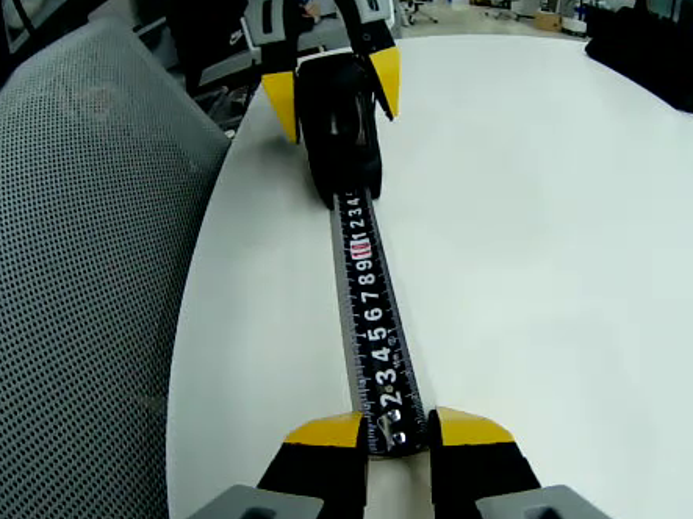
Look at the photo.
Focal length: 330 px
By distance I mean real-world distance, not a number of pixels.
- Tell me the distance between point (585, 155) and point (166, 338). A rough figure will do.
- About 34 cm.
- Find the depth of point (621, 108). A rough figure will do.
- Its depth is about 25 cm.
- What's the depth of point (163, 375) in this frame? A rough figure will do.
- Its depth is about 18 cm.
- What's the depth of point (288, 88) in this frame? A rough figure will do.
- Approximately 19 cm.
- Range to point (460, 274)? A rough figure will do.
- It's 16 cm away.
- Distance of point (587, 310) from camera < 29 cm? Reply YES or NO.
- YES
